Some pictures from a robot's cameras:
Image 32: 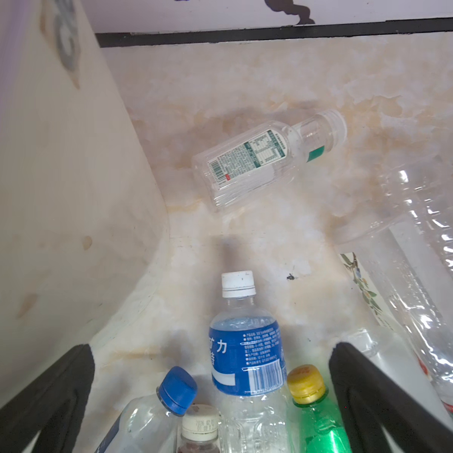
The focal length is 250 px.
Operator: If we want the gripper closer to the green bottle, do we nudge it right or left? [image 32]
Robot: right
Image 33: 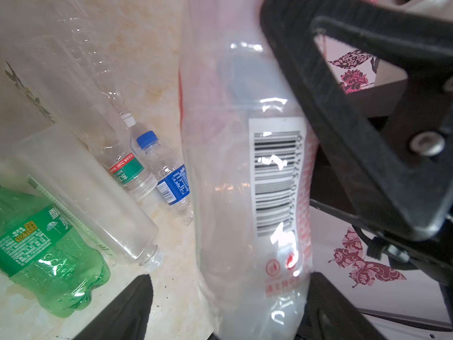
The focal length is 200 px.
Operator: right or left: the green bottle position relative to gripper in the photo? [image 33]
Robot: left
